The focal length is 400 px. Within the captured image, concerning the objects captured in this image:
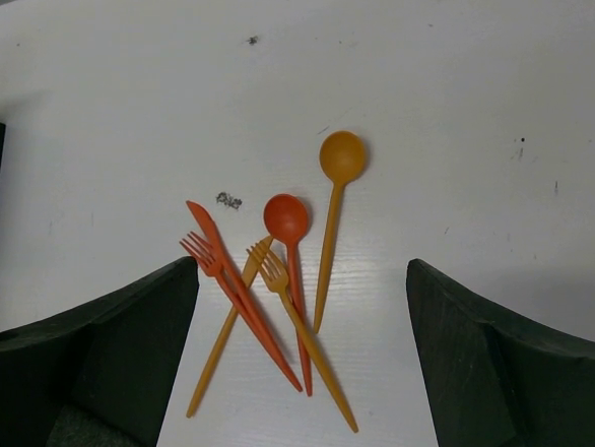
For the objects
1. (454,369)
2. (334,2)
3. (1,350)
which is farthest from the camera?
(334,2)

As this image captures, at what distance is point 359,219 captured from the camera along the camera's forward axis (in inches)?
13.61

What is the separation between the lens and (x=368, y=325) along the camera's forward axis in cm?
33.2

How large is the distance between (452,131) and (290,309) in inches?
8.02

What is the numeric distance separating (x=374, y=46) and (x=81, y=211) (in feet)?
1.20

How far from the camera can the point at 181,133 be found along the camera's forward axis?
1.397ft

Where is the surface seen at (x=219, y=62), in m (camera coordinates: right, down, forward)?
(-0.082, -0.170, 0.420)

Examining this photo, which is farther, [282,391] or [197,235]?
[197,235]

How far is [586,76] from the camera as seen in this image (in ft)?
0.97

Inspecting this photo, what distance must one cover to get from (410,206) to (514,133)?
3.94 inches

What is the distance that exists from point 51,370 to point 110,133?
446mm

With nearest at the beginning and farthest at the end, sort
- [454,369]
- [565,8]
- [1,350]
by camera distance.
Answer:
[1,350]
[454,369]
[565,8]

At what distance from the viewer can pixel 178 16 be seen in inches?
17.65

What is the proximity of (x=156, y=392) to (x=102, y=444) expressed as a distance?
0.092 feet

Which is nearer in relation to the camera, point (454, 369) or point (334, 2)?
point (454, 369)

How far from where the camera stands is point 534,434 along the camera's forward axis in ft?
0.21

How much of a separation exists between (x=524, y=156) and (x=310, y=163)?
179 mm

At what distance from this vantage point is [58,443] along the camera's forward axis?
7.6 cm

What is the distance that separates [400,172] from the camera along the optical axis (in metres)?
0.34

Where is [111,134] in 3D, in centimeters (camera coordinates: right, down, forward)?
(-21.3, -10.2, 46.1)

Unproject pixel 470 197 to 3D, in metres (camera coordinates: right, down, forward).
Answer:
(0.140, -0.021, 0.315)

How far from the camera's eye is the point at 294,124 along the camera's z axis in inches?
14.95

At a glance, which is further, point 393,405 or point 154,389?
point 393,405
